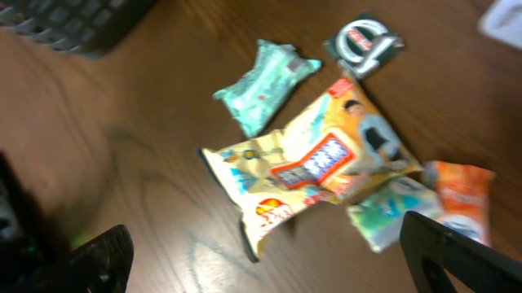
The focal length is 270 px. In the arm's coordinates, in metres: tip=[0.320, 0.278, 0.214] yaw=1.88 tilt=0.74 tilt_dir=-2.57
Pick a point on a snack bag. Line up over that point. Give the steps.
Snack bag: pixel (376, 215)
Going straight down, the gripper lands at: (303, 229)
Gap right in the image ≈ 0.070 m
Gap up in the image ≈ 0.013 m
Image right, in the arm's axes = (cos(yaw), sin(yaw)) = (cos(1.88), sin(1.88)) = (-0.304, 0.953)
Image up, in the arm's axes = (-sin(yaw), cos(yaw)) = (-0.953, -0.304)
Move = gap right × image right + gap up × image up = 0.070 × (-0.304, 0.953) + 0.013 × (-0.953, -0.304) = (-0.034, 0.063) m
New position = tip + move = (0.320, 0.278) + (-0.034, 0.063) = (0.286, 0.341) m
Length of the move = √((-0.034)² + 0.063²) = 0.072 m
Lined up to begin with (within 0.02 m)? 0.072 ≥ 0.02, so no
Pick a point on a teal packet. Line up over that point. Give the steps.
Teal packet: pixel (253, 98)
Going straight down, the gripper lands at: (303, 229)
Gap right in the image ≈ -0.049 m
Gap up in the image ≈ 0.148 m
Image right, in the arm's axes = (cos(yaw), sin(yaw)) = (cos(1.88), sin(1.88)) = (-0.304, 0.953)
Image up, in the arm's axes = (-sin(yaw), cos(yaw)) = (-0.953, -0.304)
Move = gap right × image right + gap up × image up = -0.049 × (-0.304, 0.953) + 0.148 × (-0.953, -0.304) = (-0.126, -0.092) m
New position = tip + move = (0.320, 0.278) + (-0.126, -0.092) = (0.194, 0.186) m
Length of the move = √((-0.126)² + (-0.092)²) = 0.156 m
Lined up to begin with (within 0.02 m)? 0.156 ≥ 0.02, so no
